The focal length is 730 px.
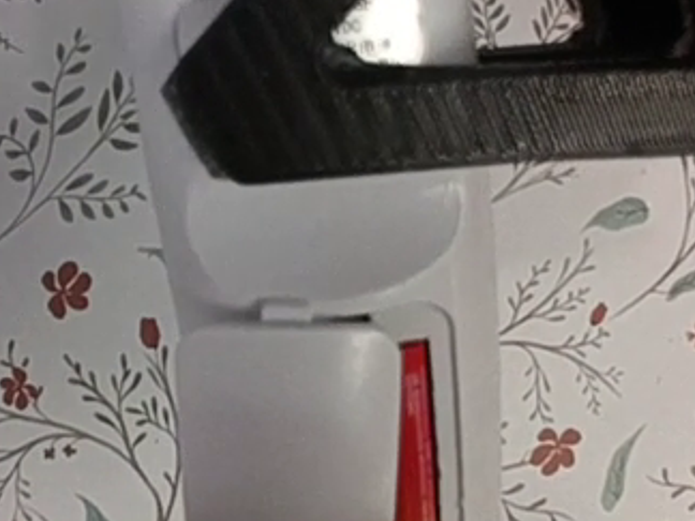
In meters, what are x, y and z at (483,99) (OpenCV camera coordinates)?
(0.014, -0.016, 0.073)

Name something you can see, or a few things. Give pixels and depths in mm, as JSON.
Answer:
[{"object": "thin red battery", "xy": [415, 451], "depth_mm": 96}, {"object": "slim white plastic remote control", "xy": [316, 236], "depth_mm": 86}]

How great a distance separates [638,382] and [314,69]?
0.212 metres

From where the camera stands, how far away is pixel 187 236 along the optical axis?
8.7 centimetres

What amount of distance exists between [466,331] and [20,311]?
0.545ft

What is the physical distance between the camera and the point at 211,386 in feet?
0.284

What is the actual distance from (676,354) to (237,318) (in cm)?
20.7

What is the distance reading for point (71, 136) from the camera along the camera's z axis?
0.707 ft

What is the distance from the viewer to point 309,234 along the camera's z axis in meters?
0.086

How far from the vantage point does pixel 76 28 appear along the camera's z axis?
0.216 meters

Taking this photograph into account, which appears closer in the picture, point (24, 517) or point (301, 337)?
point (301, 337)

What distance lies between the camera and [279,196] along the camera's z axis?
0.084m

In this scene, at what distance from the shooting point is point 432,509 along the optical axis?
3.91 inches

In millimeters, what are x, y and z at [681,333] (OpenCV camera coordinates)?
(121, 28, 247)

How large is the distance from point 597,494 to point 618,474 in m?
0.010

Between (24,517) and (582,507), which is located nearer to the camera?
(24,517)

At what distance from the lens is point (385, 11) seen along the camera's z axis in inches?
3.02

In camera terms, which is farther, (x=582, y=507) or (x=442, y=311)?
(x=582, y=507)
